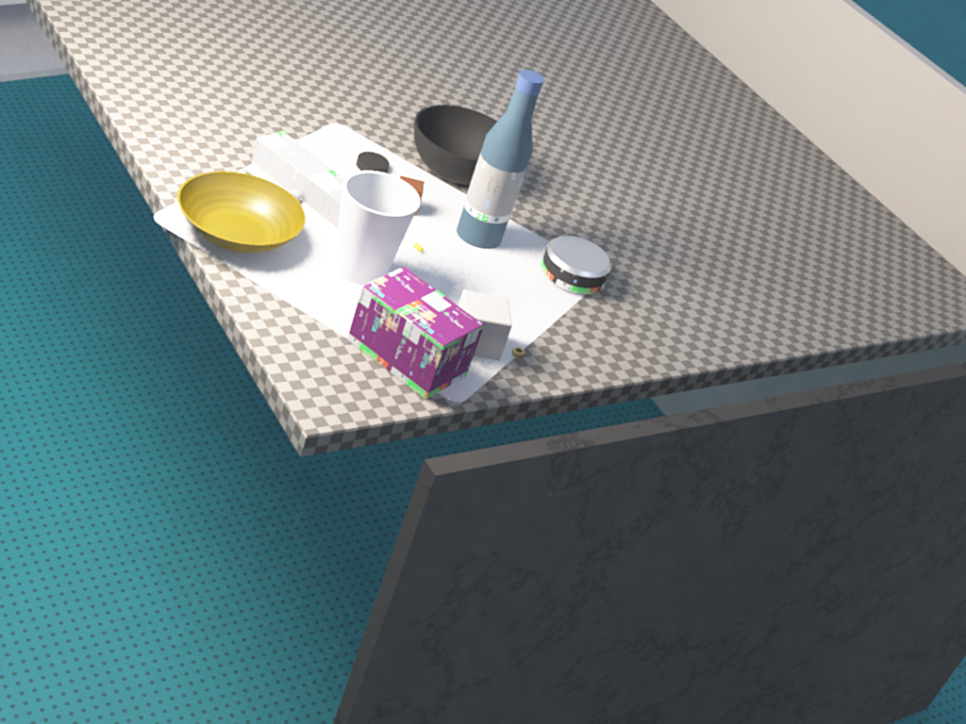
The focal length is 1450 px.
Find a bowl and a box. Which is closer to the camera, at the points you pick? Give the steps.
Bowl: pixel (452, 137), depth ≈ 198.5 cm
Box: pixel (301, 173), depth ≈ 177.8 cm
Depths: 177.8 < 198.5
Answer: box
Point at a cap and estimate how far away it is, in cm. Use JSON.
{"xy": [372, 162], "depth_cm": 189.2}
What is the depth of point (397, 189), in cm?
168.8
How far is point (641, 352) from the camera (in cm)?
174.5
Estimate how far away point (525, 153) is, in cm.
175.1
